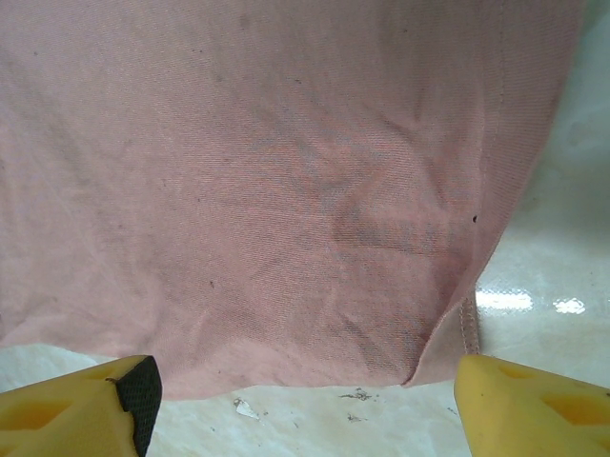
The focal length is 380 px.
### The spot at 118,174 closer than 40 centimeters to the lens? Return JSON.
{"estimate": true}

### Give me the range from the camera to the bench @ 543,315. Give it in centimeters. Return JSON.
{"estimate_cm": 12.5}

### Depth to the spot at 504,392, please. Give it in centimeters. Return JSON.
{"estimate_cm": 7.2}

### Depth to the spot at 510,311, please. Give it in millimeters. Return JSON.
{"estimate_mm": 129}

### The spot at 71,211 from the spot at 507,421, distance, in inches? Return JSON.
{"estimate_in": 9.3}

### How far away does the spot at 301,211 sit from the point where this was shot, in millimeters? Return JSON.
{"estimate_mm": 151}

